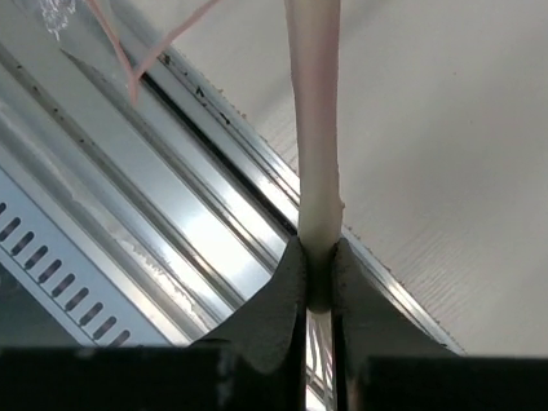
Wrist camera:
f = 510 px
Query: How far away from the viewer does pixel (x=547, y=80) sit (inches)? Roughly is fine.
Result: 11 inches
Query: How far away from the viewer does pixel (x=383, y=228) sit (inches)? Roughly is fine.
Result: 11 inches
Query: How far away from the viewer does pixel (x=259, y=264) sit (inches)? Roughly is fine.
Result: 12 inches
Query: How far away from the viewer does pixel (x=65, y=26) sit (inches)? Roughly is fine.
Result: 12 inches
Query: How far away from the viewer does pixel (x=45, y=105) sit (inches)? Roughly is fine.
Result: 12 inches
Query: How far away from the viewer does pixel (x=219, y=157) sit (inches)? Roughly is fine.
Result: 12 inches
